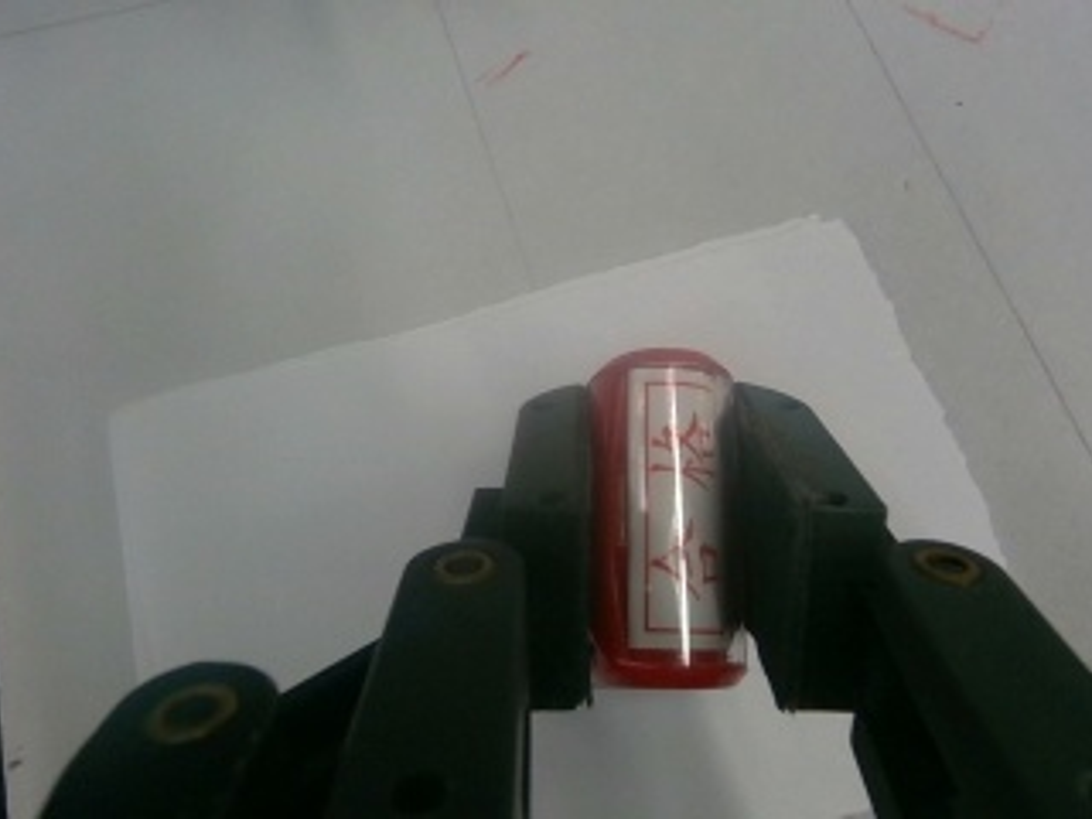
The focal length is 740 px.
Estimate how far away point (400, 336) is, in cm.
14.3
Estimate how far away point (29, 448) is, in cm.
13.4
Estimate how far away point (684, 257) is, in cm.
15.0
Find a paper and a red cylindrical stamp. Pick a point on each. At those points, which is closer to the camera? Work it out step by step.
Paper: pixel (305, 465), depth ≈ 13.4 cm
Red cylindrical stamp: pixel (667, 622), depth ≈ 8.4 cm
Depths: 8.4 < 13.4
Answer: red cylindrical stamp
